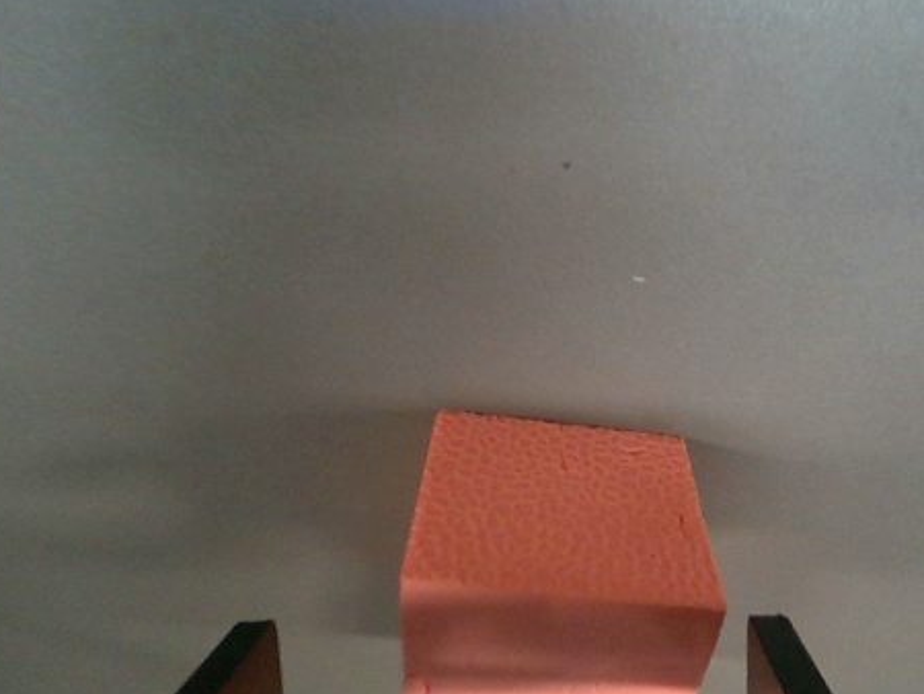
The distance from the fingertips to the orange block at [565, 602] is 3.3 centimeters.
